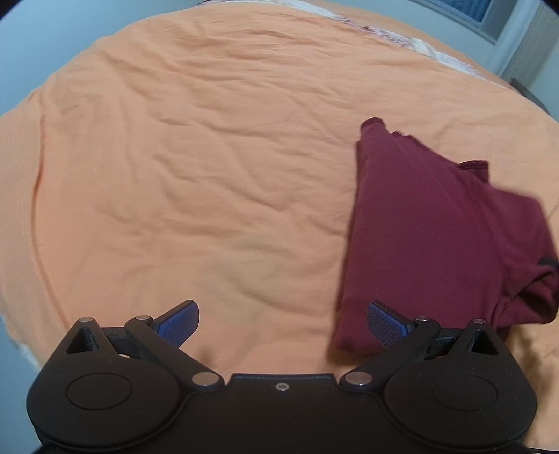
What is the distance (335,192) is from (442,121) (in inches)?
11.26

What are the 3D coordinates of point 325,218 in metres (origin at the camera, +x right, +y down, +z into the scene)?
(0.046, -0.027, 0.283)

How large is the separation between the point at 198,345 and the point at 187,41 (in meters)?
0.563

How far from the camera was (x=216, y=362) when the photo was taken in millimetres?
218

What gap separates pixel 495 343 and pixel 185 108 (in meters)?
0.423

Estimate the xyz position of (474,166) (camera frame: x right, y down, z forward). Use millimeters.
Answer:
(259, -103, 275)

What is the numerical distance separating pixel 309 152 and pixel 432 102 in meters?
0.309

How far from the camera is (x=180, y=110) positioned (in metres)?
0.335

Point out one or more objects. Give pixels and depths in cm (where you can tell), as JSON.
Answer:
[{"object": "dark maroon garment", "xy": [433, 230]}, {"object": "orange bedsheet", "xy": [209, 167], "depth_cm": 29.4}]

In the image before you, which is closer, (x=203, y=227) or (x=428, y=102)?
(x=203, y=227)

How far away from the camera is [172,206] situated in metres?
0.275

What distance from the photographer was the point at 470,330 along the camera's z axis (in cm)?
7.8

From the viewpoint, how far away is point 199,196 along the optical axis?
28.0 cm

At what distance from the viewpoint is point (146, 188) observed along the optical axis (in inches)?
11.06

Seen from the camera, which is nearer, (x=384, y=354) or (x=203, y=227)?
(x=384, y=354)

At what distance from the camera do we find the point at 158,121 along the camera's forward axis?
32.5cm

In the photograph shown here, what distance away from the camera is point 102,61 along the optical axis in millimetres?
361

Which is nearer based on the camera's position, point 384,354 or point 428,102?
point 384,354
